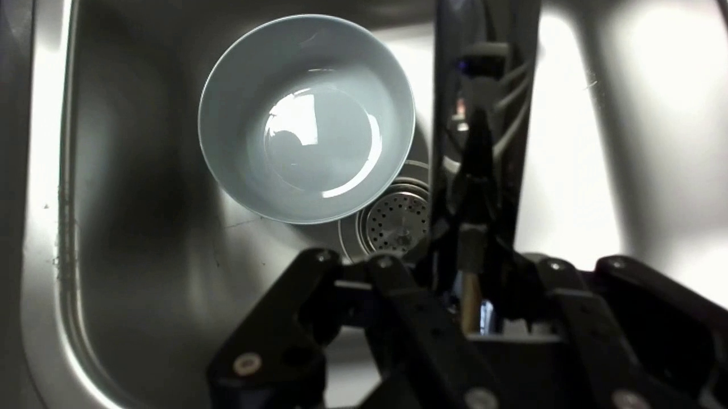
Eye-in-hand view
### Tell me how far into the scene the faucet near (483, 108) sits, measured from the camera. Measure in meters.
0.125 m

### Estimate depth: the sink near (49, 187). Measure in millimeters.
257 mm

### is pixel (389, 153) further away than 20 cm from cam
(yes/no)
yes

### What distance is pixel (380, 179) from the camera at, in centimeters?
36.8 cm

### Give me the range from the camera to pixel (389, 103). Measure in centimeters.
39.4 cm

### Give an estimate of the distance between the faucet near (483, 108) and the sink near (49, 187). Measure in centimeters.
26.7 cm

